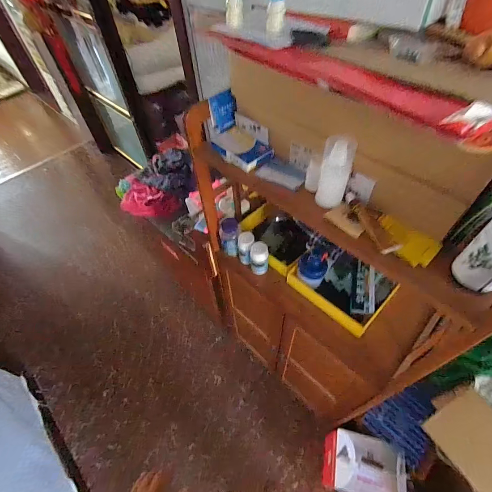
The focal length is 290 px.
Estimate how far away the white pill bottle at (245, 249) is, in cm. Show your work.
Edges: (249, 231), (242, 264)
Real size: about 9.7 cm
Size in pixels = sqrt((249 - 242)^2 + (264 - 231)^2) = 34 px
Distance from the camera = focal length * real size / size in pixels = 290 * 9.7 / 34 = 82.7 cm
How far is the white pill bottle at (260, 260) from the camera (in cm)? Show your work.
Edges: (259, 241), (259, 275)
Real size: about 9.9 cm
Size in pixels = 275 - 241 = 34 px
Distance from the camera = focal length * real size / size in pixels = 290 * 9.9 / 34 = 84.4 cm
